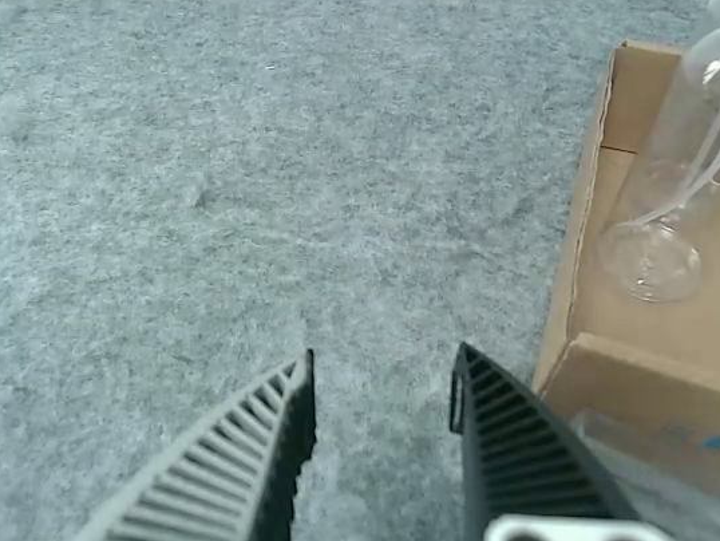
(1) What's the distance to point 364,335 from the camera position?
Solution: approximately 24.2 cm
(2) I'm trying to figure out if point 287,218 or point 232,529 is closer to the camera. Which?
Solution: point 232,529
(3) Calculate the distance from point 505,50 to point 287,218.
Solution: approximately 18.2 cm
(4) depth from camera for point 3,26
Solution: approximately 37.9 cm
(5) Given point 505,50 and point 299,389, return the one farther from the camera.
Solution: point 505,50
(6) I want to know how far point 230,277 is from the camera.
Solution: approximately 26.0 cm
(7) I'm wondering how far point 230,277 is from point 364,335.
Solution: approximately 6.4 cm
